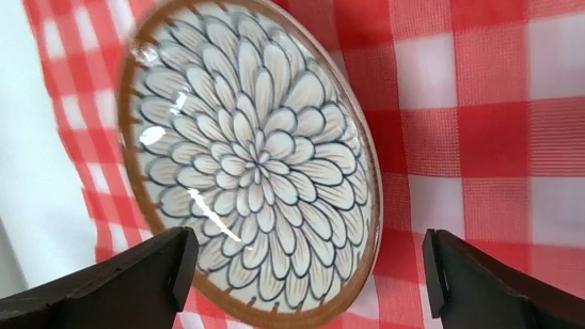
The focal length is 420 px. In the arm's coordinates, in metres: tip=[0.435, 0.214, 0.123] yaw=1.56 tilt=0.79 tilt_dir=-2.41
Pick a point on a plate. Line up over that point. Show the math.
Plate: pixel (249, 147)
Where the gripper would land: (378, 196)
Gap right in the image ~ -0.105 m
Gap up in the image ~ 0.003 m
Image right, in the arm's axes = (cos(yaw), sin(yaw)) = (cos(1.56), sin(1.56)) = (0.011, 1.000)
Image up, in the arm's axes = (-sin(yaw), cos(yaw)) = (-1.000, 0.011)
Move = gap right * image right + gap up * image up = -0.105 * (0.011, 1.000) + 0.003 * (-1.000, 0.011) = (-0.004, -0.105) m
Goal = tip + move = (0.435, 0.214) + (-0.004, -0.105) = (0.431, 0.109) m
Length of the move = sqrt((-0.004)**2 + (-0.105)**2) = 0.105 m
Lined up to begin with (within 0.02 m)? 0.105 >= 0.02, so no
